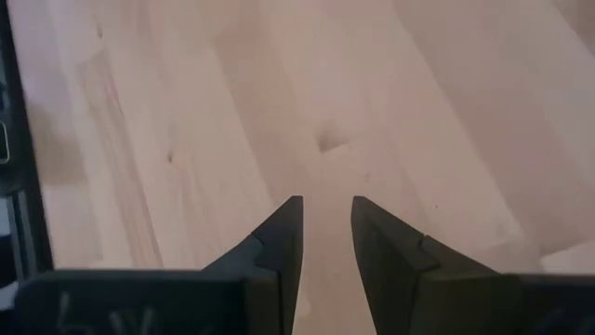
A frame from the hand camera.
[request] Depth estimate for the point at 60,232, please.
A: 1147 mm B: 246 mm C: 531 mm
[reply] B
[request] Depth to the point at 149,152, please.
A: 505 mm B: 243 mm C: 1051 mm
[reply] B
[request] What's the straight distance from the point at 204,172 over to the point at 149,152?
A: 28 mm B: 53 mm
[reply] B
